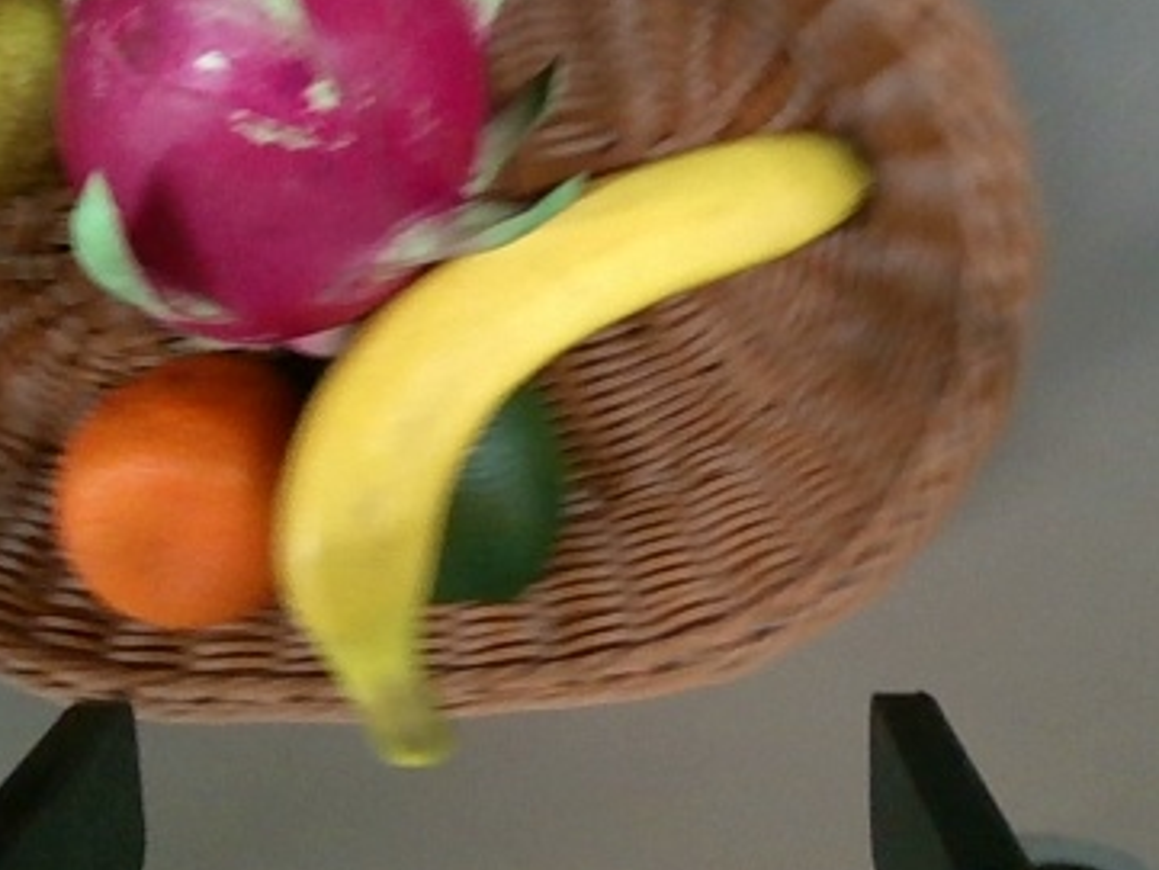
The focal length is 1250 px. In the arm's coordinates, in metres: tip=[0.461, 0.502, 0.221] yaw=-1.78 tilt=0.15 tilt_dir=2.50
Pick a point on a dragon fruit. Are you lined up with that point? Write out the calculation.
Dragon fruit: pixel (277, 85)
Going straight down, the gripper lands at: (591, 278)
Gap right in the picture ≈ -0.053 m
Gap up in the picture ≈ 0.074 m
Picture right, in the arm's axes = (cos(yaw), sin(yaw)) = (cos(-1.78), sin(-1.78)) = (-0.208, -0.978)
Picture up, in the arm's axes = (-sin(yaw), cos(yaw)) = (0.978, -0.208)
Move = gap right · picture right + gap up · picture up = -0.053 · (-0.208, -0.978) + 0.074 · (0.978, -0.208) = (0.083, 0.036) m
New position = tip + move = (0.461, 0.502) + (0.083, 0.036) = (0.544, 0.538) m
Length of the move = √(0.083² + 0.036²) = 0.090 m
Lined up (within 0.02 m)? 0.090 ≥ 0.02, so no
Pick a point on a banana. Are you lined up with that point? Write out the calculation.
Banana: pixel (492, 335)
Going straight down, the gripper lands at: (591, 278)
Gap right in the picture ≈ -0.018 m
Gap up in the picture ≈ 0.012 m, ignoring height (the point only appears below the landing spot because of the viewpoint)
Picture right, in the arm's axes = (cos(yaw), sin(yaw)) = (cos(-1.78), sin(-1.78)) = (-0.208, -0.978)
Picture up, in the arm's axes = (-sin(yaw), cos(yaw)) = (0.978, -0.208)
Move = gap right · picture right + gap up · picture up = -0.018 · (-0.208, -0.978) + 0.012 · (0.978, -0.208) = (0.015, 0.015) m
New position = tip + move = (0.461, 0.502) + (0.015, 0.015) = (0.476, 0.517) m
Length of the move = √(0.015² + 0.015²) = 0.021 m
Lined up (within 0.02 m)? 0.021 ≥ 0.02, so no
